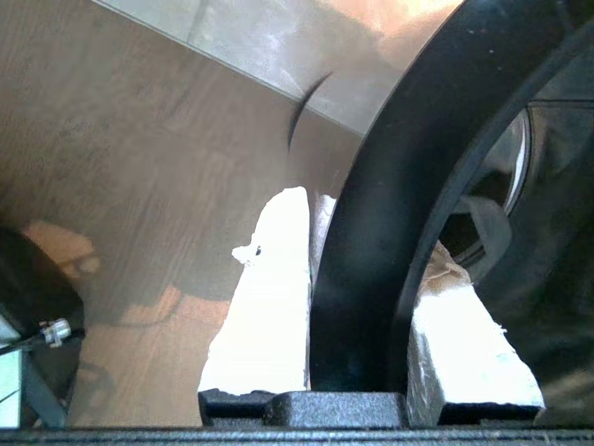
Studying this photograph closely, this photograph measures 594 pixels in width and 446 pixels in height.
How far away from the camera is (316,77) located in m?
0.655

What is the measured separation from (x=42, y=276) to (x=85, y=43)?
14.11 inches

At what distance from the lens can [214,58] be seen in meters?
0.634

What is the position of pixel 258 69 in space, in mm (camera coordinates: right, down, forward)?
(-62, -246, 646)

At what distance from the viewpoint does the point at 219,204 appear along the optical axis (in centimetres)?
70.8

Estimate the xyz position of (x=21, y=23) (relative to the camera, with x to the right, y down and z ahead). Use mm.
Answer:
(-405, -293, 601)

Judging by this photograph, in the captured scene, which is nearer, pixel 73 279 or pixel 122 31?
pixel 122 31

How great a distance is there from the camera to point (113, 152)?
0.663 m

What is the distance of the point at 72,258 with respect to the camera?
0.718 metres

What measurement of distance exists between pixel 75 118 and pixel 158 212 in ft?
0.634

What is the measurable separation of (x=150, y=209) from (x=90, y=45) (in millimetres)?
267

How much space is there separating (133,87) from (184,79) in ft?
0.264

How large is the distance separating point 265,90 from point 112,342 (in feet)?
1.811

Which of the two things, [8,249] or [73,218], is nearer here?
[8,249]

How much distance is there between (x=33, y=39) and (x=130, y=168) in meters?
0.227

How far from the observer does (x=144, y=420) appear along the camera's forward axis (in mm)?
836

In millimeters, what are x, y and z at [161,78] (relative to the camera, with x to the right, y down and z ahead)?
(-212, -227, 637)

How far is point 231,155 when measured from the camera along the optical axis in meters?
0.682

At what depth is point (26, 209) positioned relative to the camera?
0.683 m

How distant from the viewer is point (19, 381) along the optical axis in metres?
0.515

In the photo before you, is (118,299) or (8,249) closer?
(8,249)
